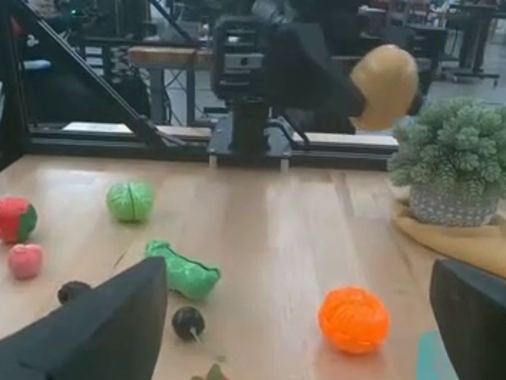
Operator: left or right: which way does the light-green toy fruit at (129, 197) go to reach the red strawberry at (12, 211)?
Robot: left
Operator: Is the light-green toy fruit at (129, 197) too wide for a parallel gripper with a 7.8 cm stroke? Reply YES or NO.
Robot: NO
